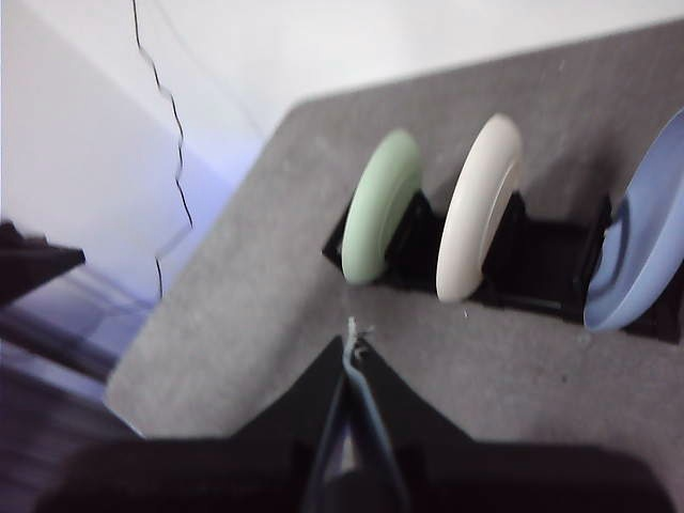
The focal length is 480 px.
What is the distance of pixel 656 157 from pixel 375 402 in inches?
18.29

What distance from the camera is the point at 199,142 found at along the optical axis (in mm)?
1411

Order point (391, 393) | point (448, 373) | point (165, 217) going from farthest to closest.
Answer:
point (165, 217), point (448, 373), point (391, 393)

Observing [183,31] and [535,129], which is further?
[183,31]

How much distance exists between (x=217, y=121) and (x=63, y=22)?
0.415m

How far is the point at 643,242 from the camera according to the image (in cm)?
45.2

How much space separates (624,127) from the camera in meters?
0.584

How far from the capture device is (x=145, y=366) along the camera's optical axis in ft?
2.828

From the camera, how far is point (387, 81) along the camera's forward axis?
37.63 inches

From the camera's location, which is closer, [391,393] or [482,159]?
[391,393]

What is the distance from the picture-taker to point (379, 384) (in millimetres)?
101

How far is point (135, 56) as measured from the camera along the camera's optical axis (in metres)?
1.179

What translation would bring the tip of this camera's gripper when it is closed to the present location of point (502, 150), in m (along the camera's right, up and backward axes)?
(0.136, 0.119, -0.296)

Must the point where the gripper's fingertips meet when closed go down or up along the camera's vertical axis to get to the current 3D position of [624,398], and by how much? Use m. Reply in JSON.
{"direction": "down", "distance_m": 0.100}

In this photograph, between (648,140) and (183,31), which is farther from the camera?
(183,31)

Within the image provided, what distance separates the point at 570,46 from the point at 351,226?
1.546 ft

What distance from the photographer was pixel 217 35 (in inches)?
40.60

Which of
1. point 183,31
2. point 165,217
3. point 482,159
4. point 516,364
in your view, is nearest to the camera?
point 482,159

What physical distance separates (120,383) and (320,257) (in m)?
0.445

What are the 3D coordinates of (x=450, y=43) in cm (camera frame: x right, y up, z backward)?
(17.0, 36.1, -82.4)

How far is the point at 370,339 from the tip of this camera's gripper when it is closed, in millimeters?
491

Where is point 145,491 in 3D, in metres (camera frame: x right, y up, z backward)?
(-0.022, -0.026, -0.053)

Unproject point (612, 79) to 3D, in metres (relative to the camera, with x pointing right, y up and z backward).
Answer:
(0.345, 0.231, -0.636)

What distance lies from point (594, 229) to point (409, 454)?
0.446 meters

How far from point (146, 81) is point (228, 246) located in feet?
1.969

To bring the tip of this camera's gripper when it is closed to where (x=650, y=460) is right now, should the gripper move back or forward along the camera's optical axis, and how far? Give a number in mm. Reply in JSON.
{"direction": "forward", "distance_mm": 257}

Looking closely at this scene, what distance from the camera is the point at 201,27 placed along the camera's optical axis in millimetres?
1029
